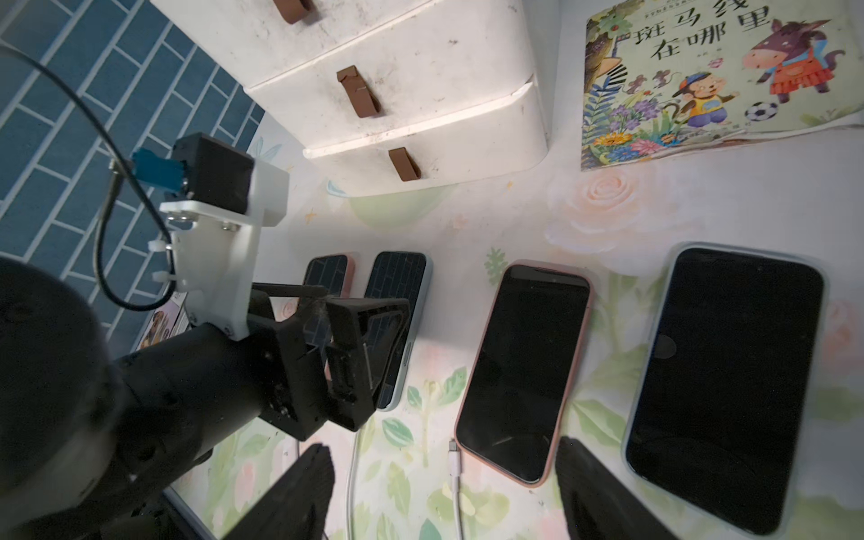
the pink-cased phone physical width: 7.4 cm.
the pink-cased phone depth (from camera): 23.7 cm.
